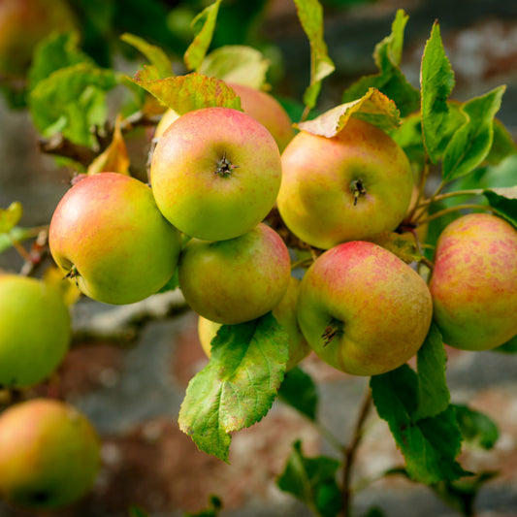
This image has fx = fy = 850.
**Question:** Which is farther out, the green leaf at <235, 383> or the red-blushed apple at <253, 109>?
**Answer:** red-blushed apple

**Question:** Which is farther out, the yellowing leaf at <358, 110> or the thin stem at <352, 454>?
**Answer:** thin stem

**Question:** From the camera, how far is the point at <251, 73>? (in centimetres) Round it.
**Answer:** 52

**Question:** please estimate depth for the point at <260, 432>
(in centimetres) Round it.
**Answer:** 76

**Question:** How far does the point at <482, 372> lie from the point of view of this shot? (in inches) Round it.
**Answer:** 30

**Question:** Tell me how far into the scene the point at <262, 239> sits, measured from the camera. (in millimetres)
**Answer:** 404

